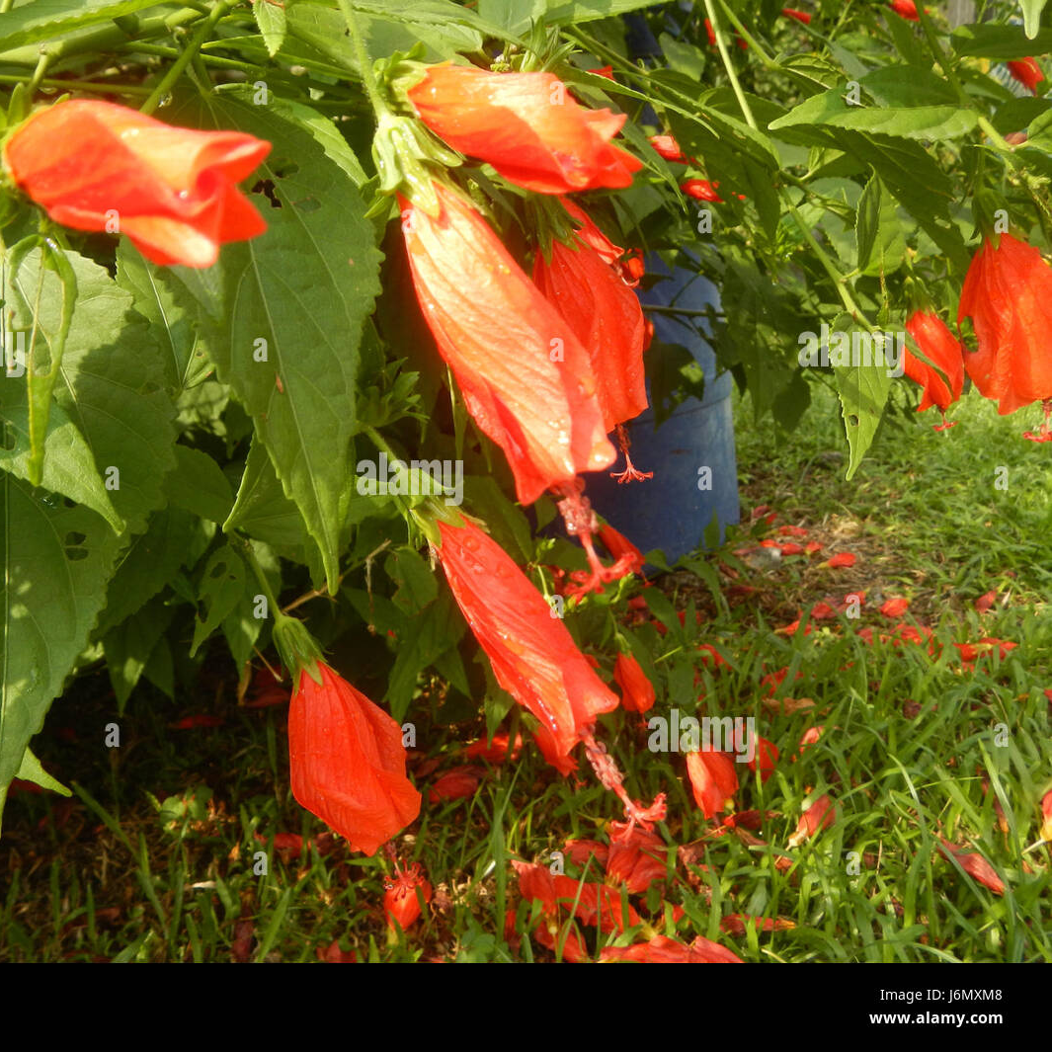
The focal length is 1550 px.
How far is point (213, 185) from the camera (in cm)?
25.6
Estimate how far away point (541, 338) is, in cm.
30.7
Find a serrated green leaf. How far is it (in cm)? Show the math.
Pixel: (298, 319)
Edges: (283, 119), (329, 585)
Span in pixels = √((329 − 283)² + (585 − 119)²) = 468 px
True span ≈ 10.0 cm
Depth = focal length × true span / span in pixels = 1550 × 10.0 / 468 = 33.1 cm
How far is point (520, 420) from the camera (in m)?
0.311
